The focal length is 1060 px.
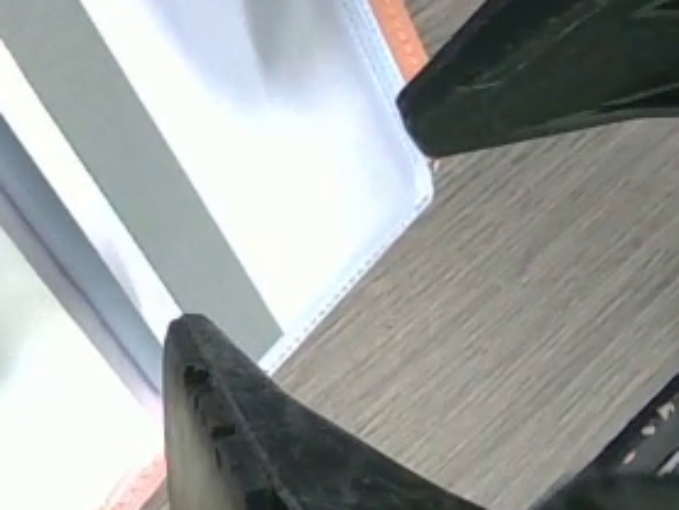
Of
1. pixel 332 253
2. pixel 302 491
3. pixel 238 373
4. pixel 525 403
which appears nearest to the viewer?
pixel 302 491

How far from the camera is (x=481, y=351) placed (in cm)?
25.3

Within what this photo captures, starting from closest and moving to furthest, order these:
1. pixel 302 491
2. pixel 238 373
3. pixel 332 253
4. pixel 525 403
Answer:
pixel 302 491 < pixel 238 373 < pixel 332 253 < pixel 525 403

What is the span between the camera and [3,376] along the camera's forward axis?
0.147m

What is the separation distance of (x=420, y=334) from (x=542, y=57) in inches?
4.27

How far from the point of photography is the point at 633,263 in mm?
292

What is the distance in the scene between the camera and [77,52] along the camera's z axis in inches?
5.52

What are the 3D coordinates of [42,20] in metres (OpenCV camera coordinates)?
(-0.039, -0.031, 0.135)

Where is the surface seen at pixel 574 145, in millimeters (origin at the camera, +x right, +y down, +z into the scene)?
(51, -25, 261)

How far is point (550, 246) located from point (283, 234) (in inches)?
4.05

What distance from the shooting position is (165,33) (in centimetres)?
15.1

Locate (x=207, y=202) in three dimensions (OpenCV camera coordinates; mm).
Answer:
(-20, -8, 163)

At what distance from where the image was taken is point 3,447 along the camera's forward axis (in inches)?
5.83

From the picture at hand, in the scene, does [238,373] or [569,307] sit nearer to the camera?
[238,373]

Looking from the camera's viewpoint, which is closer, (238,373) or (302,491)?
(302,491)

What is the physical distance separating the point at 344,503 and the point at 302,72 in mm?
104

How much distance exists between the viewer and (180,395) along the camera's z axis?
0.120 meters

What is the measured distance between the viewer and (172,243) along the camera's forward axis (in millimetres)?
160

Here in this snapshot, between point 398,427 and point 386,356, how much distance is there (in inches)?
0.71

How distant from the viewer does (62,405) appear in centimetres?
15.5

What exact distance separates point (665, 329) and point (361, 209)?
0.150 metres
